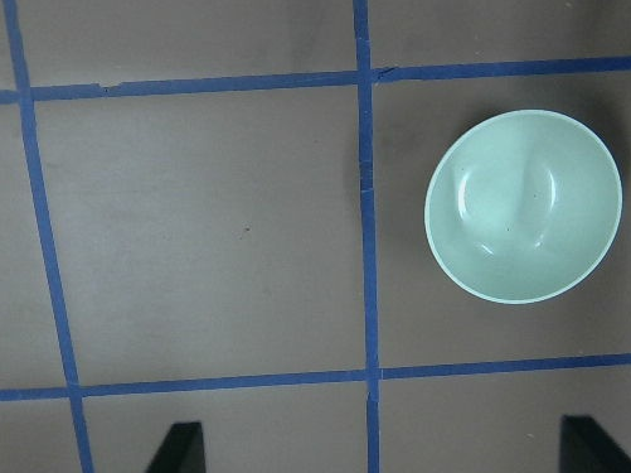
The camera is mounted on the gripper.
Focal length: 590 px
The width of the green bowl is 13.1 cm.
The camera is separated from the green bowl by 44.7 cm.
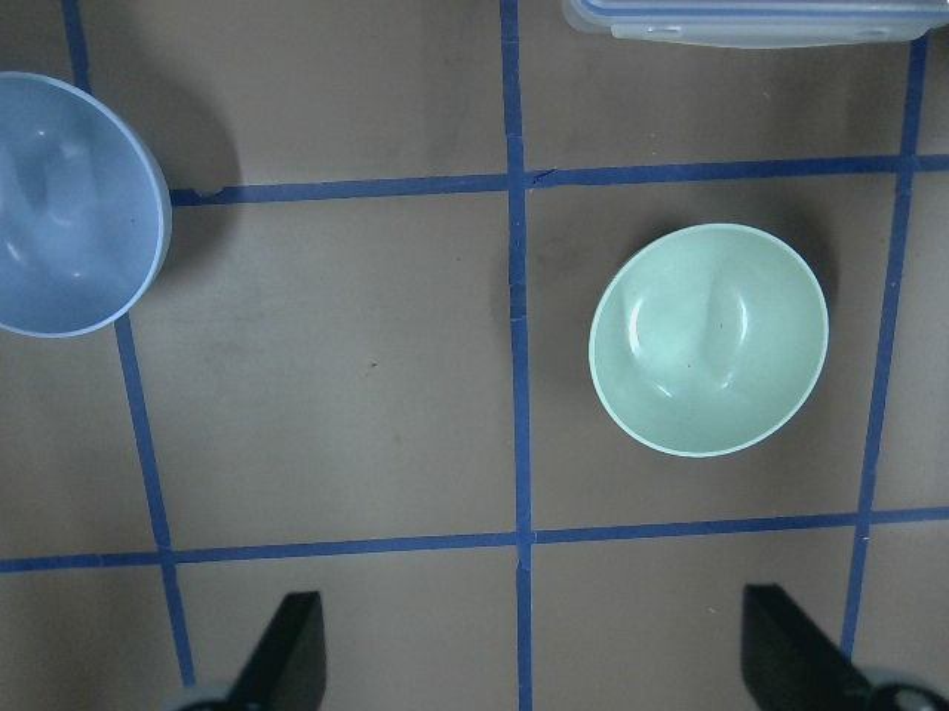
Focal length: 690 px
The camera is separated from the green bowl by 43.5 cm.
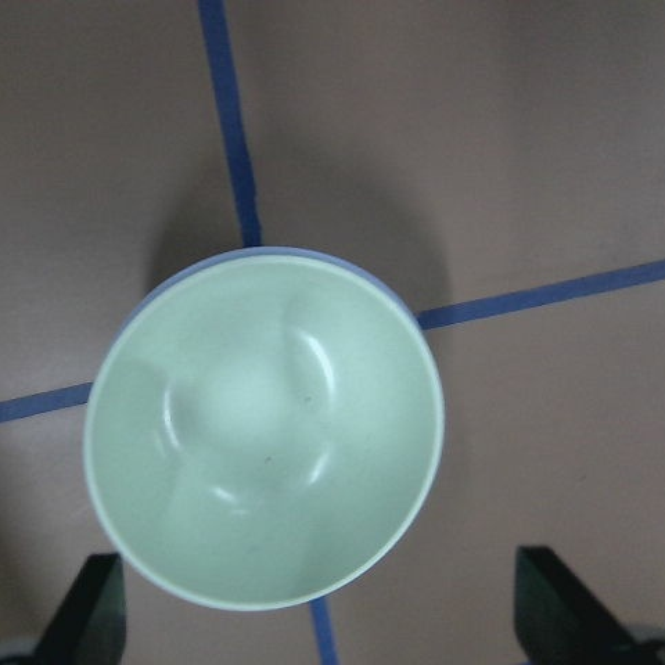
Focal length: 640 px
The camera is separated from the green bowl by 30.7 cm.
